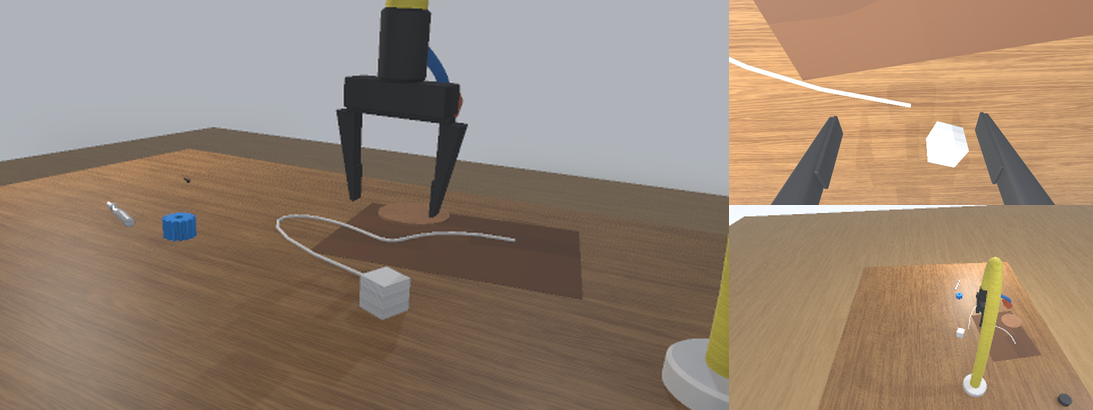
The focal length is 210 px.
What's the camera's distance to the cube at pixel (946, 144) in mm? No need to be exact. Answer: 209
What's the camera's distance to the spot at (774, 148) in mm? No need to be exact. Answer: 260
What's the camera's distance to the spot at (745, 201) in mm? No need to be exact. Answer: 355
What's the camera's distance to the spot at (791, 170) in mm? No need to be exact. Answer: 294
What's the camera's distance to the spot at (937, 181) in mm? No need to be exact. Answer: 316
What's the camera's distance to the spot at (936, 95) in mm? No need to be exact. Answer: 207
Estimate depth: the spot at (847, 141). (Unit: mm) No need to be exact. Answer: 254
Give the depth of the spot at (742, 137) relative to the camera. (Unit: mm) No need to be exact. Answer: 248
